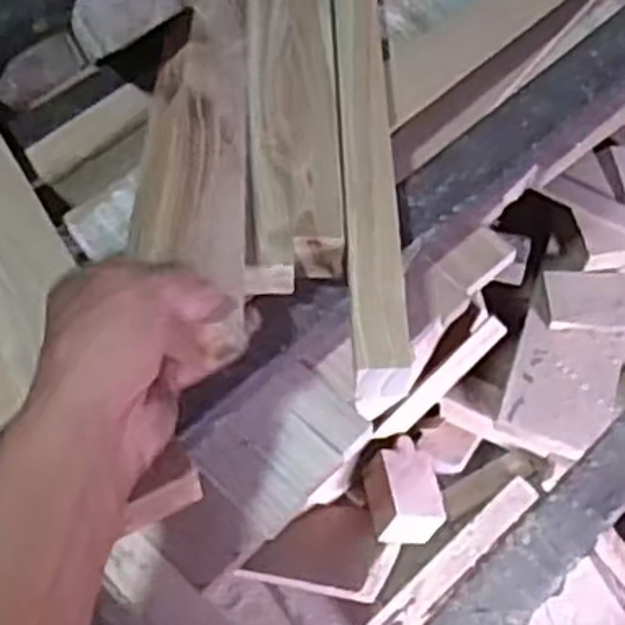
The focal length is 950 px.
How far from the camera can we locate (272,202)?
612mm

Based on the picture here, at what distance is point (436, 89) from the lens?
0.741 metres

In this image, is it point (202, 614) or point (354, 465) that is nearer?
point (202, 614)

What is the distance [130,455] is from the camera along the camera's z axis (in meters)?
0.428

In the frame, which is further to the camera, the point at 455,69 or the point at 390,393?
the point at 390,393

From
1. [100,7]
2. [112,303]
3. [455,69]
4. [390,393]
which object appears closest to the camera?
[112,303]

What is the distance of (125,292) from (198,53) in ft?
0.866

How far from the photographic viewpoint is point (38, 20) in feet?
2.609

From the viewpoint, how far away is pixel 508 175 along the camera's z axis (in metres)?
0.727

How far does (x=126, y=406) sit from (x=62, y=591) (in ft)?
0.282

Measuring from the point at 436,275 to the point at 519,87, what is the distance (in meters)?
0.163

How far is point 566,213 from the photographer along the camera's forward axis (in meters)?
1.346

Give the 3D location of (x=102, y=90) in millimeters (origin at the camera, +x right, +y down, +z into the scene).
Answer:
(-160, -169, 735)

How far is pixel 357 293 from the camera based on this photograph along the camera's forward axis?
1.896 feet

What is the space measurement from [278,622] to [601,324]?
61.5 cm

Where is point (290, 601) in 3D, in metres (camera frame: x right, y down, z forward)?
(-0.031, 0.409, 1.345)

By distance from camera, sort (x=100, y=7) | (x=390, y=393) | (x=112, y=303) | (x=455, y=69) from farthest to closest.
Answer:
(x=390, y=393)
(x=455, y=69)
(x=100, y=7)
(x=112, y=303)

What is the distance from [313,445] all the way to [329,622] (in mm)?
702

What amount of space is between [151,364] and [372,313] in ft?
0.555

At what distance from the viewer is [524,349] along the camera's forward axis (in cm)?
125.4

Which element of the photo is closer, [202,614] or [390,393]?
[202,614]

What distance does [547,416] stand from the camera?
1.237m

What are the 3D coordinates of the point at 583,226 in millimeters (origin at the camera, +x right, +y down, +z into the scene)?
(386, -122, 1340)
